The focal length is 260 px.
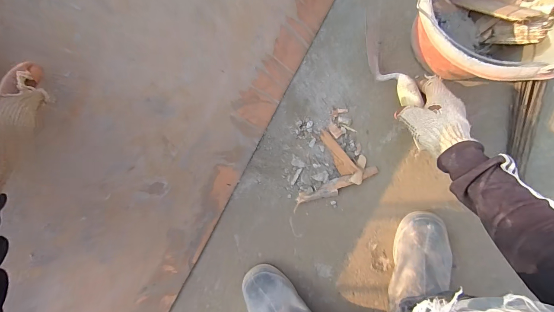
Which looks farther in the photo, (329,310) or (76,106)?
(329,310)

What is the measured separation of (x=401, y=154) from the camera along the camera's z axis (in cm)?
51.6

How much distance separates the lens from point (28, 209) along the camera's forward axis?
309mm

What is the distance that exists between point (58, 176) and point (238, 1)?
0.329 m

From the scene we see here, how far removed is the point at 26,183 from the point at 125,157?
10.2 cm

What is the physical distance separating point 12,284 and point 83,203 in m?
0.127

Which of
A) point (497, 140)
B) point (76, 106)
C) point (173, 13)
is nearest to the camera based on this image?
point (76, 106)

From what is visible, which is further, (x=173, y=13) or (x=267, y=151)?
(x=267, y=151)

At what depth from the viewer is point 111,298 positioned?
429 millimetres

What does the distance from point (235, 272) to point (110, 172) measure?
318 millimetres

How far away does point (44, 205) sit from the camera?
320 millimetres

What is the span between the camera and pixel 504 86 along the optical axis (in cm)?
48.9

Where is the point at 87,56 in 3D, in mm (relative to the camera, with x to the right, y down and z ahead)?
(-210, -110, 293)

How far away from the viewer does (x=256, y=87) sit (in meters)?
0.465

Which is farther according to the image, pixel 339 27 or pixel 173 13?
pixel 339 27

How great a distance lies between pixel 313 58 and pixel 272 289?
44.9cm

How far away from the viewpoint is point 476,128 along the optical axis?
513mm

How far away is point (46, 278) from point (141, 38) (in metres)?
0.343

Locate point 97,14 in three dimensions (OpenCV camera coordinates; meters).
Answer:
(-0.193, -0.152, 0.284)

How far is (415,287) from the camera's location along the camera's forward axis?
454 mm

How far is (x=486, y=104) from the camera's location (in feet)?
1.656

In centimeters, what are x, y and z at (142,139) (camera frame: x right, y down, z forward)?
(-18.9, -2.3, 37.1)

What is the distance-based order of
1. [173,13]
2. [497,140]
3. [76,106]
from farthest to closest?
[497,140] → [173,13] → [76,106]
